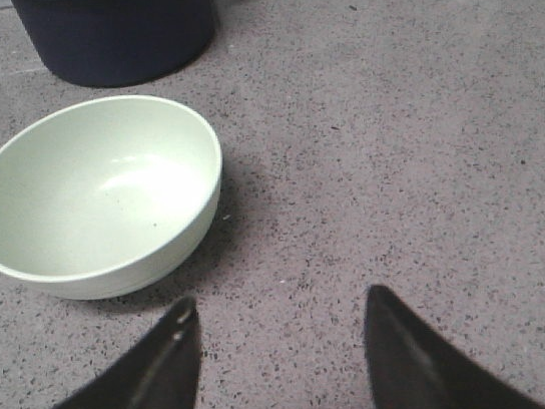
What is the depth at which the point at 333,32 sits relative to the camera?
0.441m

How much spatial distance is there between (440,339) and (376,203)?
0.747 ft

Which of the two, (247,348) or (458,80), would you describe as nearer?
(247,348)

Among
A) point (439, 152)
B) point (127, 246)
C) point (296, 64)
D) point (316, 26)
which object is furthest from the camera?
point (316, 26)

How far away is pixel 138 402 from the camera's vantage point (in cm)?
7.2

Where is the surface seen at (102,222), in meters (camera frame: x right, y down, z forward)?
(-0.109, 0.011, 0.318)

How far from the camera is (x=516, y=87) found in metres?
0.369

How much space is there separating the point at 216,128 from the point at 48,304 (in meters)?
0.165

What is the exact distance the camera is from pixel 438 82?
381 millimetres

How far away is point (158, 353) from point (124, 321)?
0.199 m

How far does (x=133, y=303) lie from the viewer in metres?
0.278

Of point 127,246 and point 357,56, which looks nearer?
point 127,246

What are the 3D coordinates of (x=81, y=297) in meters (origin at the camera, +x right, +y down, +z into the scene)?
(-0.093, 0.045, 0.244)

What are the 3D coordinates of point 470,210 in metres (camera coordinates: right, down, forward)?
(0.119, 0.003, 0.298)

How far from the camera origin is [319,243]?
0.957 feet

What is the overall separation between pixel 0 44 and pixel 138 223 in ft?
0.954

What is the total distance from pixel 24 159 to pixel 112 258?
0.259 ft

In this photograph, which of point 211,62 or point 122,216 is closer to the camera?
point 122,216

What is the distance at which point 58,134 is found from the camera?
0.310 m

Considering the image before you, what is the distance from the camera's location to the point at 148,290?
0.284 m

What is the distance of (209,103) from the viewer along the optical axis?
0.389 metres

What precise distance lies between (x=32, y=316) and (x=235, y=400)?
12.7 cm

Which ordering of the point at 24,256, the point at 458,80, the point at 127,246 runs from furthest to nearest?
1. the point at 458,80
2. the point at 127,246
3. the point at 24,256
